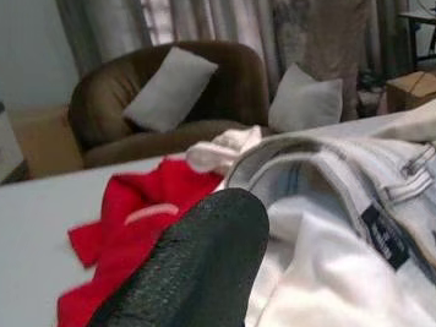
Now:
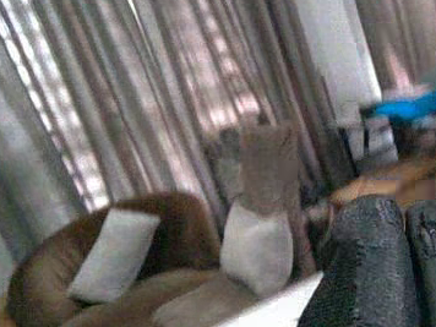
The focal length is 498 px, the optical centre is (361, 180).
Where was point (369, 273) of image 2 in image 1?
on the gripper
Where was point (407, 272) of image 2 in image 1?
on the gripper
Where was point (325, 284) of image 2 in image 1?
on the gripper
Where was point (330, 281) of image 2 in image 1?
on the gripper
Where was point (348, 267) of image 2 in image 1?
on the gripper
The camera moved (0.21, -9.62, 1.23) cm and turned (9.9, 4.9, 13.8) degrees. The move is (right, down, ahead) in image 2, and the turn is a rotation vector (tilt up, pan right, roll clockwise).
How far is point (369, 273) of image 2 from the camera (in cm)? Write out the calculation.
Same point in image 1: it moves with the camera, so can't triangulate
Depth ≈ 6.7 cm
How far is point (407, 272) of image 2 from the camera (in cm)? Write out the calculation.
Same point in image 1: it moves with the camera, so can't triangulate
Depth ≈ 7.0 cm
